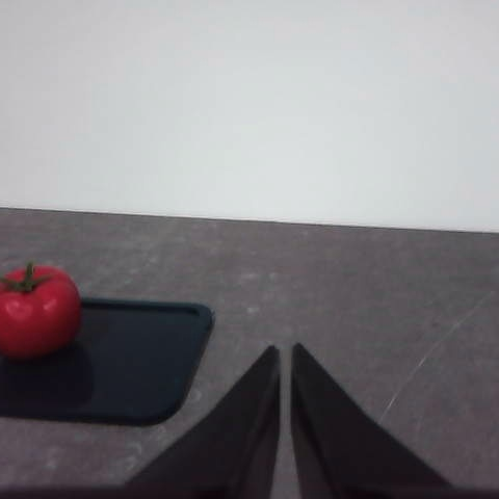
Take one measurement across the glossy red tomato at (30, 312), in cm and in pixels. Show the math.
Physical size ≈ 7.3 cm
Endpoints: (13, 271), (48, 353)
Size in pixels = √((48 - 13)² + (353 - 271)²) = 89 px
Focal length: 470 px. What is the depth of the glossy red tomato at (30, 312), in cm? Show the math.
Distance from the camera = focal length × physical size / size in pixels = 470 × 7.3 / 89 = 38.6 cm
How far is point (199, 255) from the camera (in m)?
0.610
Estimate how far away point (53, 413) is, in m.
0.338
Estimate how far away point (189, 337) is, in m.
0.431
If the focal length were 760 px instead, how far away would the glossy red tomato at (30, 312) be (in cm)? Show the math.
Distance from the camera = focal length × physical size / size in pixels = 760 × 7.3 / 89 = 62.3 cm
